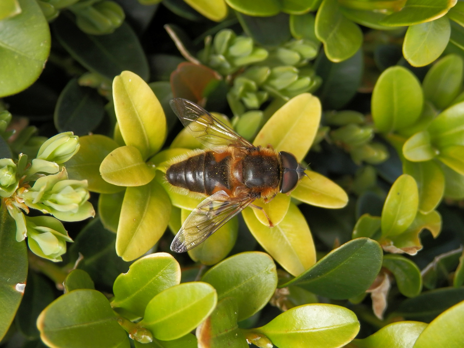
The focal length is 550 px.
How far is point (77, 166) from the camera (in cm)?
5.3
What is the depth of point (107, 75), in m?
0.063
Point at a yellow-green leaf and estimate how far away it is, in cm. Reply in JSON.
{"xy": [139, 113], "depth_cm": 5.5}
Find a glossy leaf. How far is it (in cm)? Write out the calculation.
Location: (343, 270)
Endpoints: (279, 286), (381, 253)
Apparent size = sqrt((381 - 279)**2 + (286 - 253)**2) = 107 px
Physical size ~ 1.1 cm
Depth = focal length * physical size / apparent size = 550 * 1.1 / 107 = 5.7 cm
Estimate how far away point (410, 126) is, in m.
0.068
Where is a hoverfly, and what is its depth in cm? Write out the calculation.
Location: (224, 174)
Endpoints: (178, 251), (245, 140)
Apparent size = sqrt((245 - 178)**2 + (251 - 140)**2) = 130 px
Physical size ~ 1.4 cm
Depth = focal length * physical size / apparent size = 550 * 1.4 / 130 = 5.9 cm
